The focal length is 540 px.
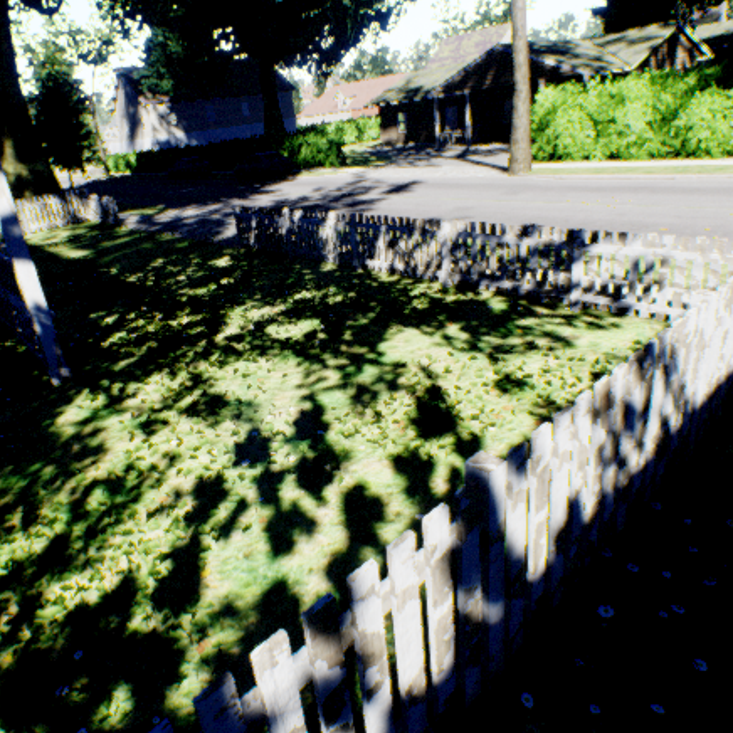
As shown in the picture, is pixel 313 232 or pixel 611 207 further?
pixel 611 207

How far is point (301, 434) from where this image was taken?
20.8 feet

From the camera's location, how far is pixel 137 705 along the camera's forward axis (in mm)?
3551

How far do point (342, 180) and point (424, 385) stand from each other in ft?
77.6

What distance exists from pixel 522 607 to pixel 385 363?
4.55 metres

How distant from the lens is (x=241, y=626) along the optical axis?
406 centimetres

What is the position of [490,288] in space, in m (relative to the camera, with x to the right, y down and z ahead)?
(2.20, -1.46, 10.07)

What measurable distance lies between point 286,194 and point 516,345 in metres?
20.6

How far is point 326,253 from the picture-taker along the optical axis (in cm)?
1295

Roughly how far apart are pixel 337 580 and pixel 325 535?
1.69 ft

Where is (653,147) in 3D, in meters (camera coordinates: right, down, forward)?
(11.03, -8.64, 21.96)

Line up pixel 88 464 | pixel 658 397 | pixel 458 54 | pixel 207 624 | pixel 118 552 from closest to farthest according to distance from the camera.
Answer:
pixel 207 624
pixel 658 397
pixel 118 552
pixel 88 464
pixel 458 54

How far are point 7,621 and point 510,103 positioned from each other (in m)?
46.0

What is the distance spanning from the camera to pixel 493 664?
11.7 ft

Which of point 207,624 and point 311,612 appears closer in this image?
point 311,612

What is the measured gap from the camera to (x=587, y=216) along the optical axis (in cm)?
1496

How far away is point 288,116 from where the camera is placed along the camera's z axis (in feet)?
223

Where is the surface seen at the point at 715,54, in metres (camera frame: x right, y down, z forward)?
(33.52, -30.51, 54.85)

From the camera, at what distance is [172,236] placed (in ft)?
61.9

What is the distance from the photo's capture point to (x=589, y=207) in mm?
15885

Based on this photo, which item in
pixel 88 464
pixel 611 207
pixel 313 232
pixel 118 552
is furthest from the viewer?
pixel 611 207

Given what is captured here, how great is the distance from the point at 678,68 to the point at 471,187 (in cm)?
2594

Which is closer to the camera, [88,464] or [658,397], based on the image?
[658,397]
